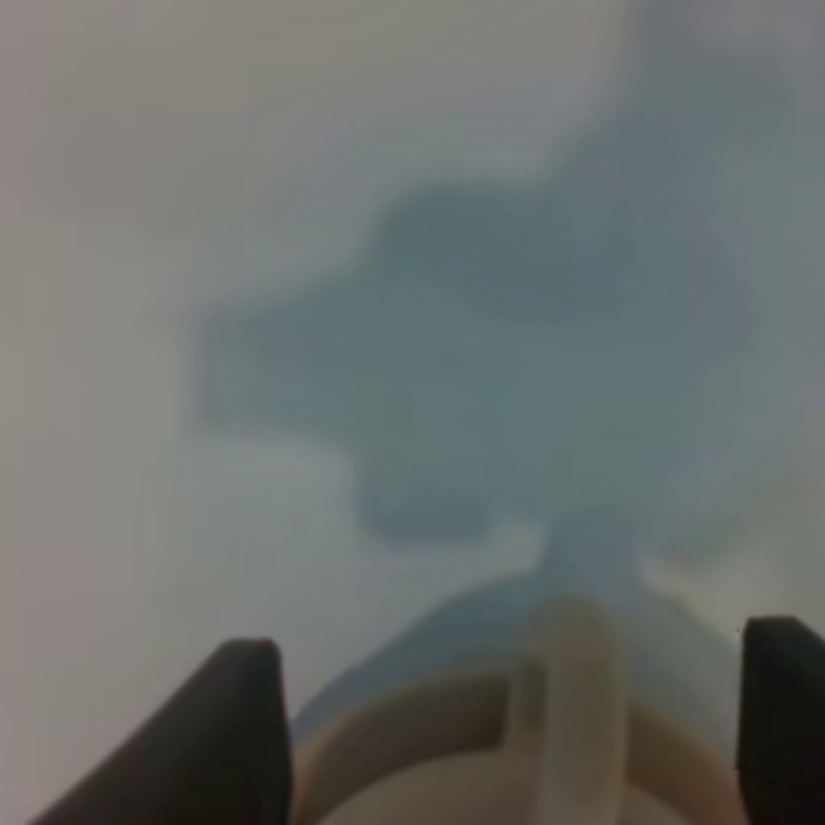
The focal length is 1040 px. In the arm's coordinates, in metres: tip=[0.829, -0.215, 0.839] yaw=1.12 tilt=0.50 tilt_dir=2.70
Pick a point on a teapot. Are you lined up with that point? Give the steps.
Teapot: at (413, 757)
Where the gripper would land: (465, 610)
Gap right in the picture ≈ -0.011 m
Gap up in the picture ≈ -0.026 m
Picture right, in the arm's axes = (cos(yaw), sin(yaw)) = (cos(1.12), sin(1.12)) = (0.436, 0.900)
Picture up, in the arm's axes = (-sin(yaw), cos(yaw)) = (-0.900, 0.436)
Move = gap right × picture right + gap up × picture up = -0.011 × (0.436, 0.900) + (-0.026) × (-0.900, 0.436) = (0.019, -0.021) m
New position = tip + move = (0.829, -0.215) + (0.019, -0.021) = (0.848, -0.236) m
Length of the move = √(0.019² + (-0.021)²) = 0.028 m
Lined up (within 0.02 m)? 0.028 ≥ 0.02, so no
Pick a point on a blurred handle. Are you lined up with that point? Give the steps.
Blurred handle: at (576, 679)
Where the gripper would land: (465, 610)
Gap right in the picture ≈ 0.020 m
Gap up in the picture ≈ -0.012 m
Picture right, in the arm's axes = (cos(yaw), sin(yaw)) = (cos(1.12), sin(1.12)) = (0.436, 0.900)
Picture up, in the arm's axes = (-sin(yaw), cos(yaw)) = (-0.900, 0.436)
Move = gap right × picture right + gap up × picture up = 0.020 × (0.436, 0.900) + (-0.012) × (-0.900, 0.436) = (0.020, 0.013) m
New position = tip + move = (0.829, -0.215) + (0.020, 0.013) = (0.849, -0.202) m
Length of the move = √(0.020² + 0.013²) = 0.024 m
Lined up (within 0.02 m)? 0.024 ≥ 0.02, so no
